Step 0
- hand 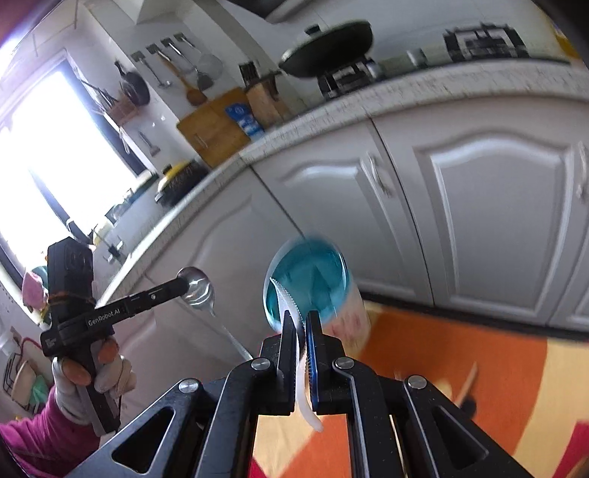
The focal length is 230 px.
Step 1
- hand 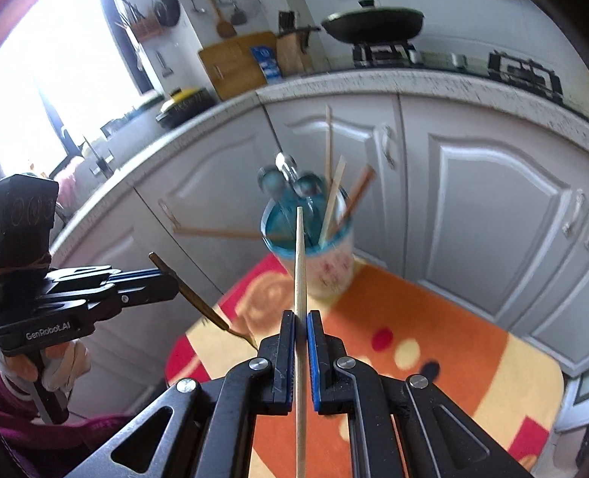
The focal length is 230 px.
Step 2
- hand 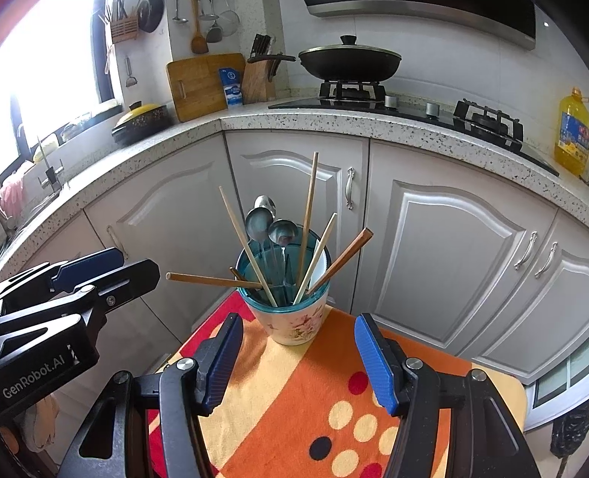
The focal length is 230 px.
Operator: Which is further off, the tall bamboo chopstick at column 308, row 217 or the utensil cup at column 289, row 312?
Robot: tall bamboo chopstick
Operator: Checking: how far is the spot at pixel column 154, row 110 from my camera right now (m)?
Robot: 0.669
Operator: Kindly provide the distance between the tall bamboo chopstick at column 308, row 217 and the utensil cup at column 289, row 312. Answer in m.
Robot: 0.124
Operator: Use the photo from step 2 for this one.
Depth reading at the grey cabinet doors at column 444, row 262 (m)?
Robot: 0.479
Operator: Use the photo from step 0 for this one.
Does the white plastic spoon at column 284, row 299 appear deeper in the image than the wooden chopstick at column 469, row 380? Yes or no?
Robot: no
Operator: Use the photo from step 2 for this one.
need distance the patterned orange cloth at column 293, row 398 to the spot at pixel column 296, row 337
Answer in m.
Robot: 0.089
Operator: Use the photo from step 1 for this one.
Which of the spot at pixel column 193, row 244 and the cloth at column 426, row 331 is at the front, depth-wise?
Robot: cloth at column 426, row 331
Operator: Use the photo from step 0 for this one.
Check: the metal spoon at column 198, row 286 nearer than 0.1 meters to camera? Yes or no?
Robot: no
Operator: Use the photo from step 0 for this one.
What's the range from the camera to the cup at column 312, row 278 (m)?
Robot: 0.325
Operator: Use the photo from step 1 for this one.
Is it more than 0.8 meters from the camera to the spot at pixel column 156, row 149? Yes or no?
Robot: no
